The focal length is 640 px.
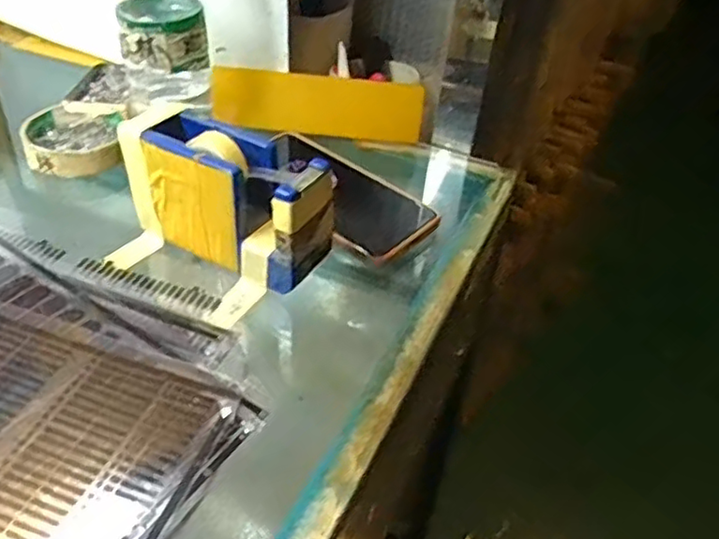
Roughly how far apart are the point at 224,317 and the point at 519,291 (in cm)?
75.0

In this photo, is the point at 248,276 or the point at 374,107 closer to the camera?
the point at 248,276

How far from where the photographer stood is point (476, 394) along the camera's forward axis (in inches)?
47.65

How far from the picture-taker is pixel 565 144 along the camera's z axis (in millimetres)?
1178

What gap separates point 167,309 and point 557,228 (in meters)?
0.892

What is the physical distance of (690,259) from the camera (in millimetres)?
1256

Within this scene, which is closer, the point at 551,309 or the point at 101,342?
the point at 101,342

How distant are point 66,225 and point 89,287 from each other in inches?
20.44

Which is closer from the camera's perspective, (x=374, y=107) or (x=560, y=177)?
(x=374, y=107)

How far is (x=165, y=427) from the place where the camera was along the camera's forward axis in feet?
1.083

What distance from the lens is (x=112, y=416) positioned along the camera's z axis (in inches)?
13.17

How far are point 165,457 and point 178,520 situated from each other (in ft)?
0.111

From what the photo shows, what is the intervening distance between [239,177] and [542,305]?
0.824 metres

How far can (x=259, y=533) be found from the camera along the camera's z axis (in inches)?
11.85

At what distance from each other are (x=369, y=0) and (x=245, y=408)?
0.451 m

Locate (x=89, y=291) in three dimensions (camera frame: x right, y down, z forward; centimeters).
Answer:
(-17.0, 1.4, 40.2)

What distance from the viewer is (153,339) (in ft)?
1.228

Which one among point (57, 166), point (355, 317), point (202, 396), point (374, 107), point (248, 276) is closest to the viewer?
point (202, 396)

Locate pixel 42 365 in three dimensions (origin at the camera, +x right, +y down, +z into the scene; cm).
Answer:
(-17.7, 5.3, 35.6)

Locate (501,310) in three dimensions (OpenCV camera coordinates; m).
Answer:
(0.244, 0.071, 1.117)

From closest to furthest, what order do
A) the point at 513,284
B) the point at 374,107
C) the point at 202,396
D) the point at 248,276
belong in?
1. the point at 202,396
2. the point at 248,276
3. the point at 374,107
4. the point at 513,284

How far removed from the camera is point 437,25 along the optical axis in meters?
0.589

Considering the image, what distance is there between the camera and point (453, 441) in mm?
1203
